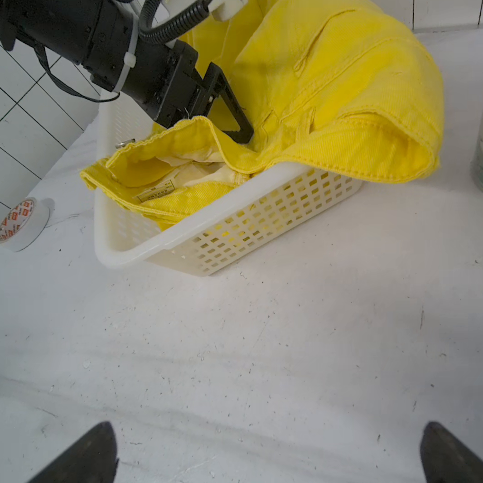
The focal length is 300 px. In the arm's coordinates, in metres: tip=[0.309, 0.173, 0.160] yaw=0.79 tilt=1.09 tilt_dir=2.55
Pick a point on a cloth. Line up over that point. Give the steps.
Cloth: pixel (332, 75)
Going straight down, the gripper lands at: (335, 459)
Offset right in the picture ≈ 0.046 m
Offset up in the picture ≈ 0.243 m
Picture right, in the arm's axes = (cos(yaw), sin(yaw)) = (cos(0.79), sin(0.79)) = (0.704, 0.710)
Picture up, in the arm's axes = (-sin(yaw), cos(yaw)) = (-0.710, 0.704)
Move = offset right × picture right + offset up × picture up = 0.046 × (0.704, 0.710) + 0.243 × (-0.710, 0.704) = (-0.140, 0.204) m
Goal = tip + move = (0.309, 0.173) + (-0.140, 0.204) = (0.169, 0.377) m
Length of the move = √((-0.140)² + 0.204²) = 0.247 m
Lined up before moving (within 0.02 m)? 0.247 ≥ 0.02, so no
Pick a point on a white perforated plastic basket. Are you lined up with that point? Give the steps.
White perforated plastic basket: pixel (281, 211)
Going straight down, the gripper lands at: (335, 459)
Offset right in the picture ≈ -0.018 m
Offset up in the picture ≈ 0.174 m
Picture right, in the arm's axes = (cos(yaw), sin(yaw)) = (cos(0.79), sin(0.79)) = (0.704, 0.710)
Picture up, in the arm's axes = (-sin(yaw), cos(yaw)) = (-0.710, 0.704)
Move = offset right × picture right + offset up × picture up = -0.018 × (0.704, 0.710) + 0.174 × (-0.710, 0.704) = (-0.136, 0.110) m
Goal = tip + move = (0.309, 0.173) + (-0.136, 0.110) = (0.173, 0.283) m
Length of the move = √((-0.136)² + 0.110²) = 0.175 m
Lined up (within 0.02 m)? 0.175 ≥ 0.02, so no
